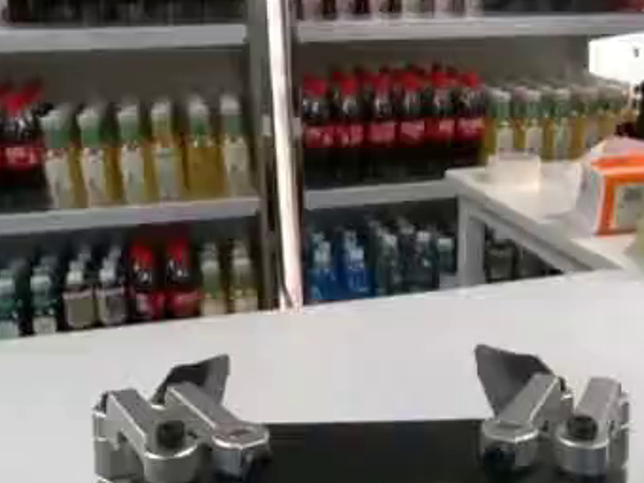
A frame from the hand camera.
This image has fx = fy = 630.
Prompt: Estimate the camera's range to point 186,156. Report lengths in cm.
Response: around 134.8 cm

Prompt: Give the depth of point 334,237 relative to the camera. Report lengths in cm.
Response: around 157.7 cm

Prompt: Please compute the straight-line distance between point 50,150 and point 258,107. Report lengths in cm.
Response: around 44.2 cm

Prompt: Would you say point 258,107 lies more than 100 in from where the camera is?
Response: nope

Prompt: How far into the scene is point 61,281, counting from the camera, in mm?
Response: around 1420 mm

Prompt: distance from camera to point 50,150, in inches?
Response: around 50.7 in

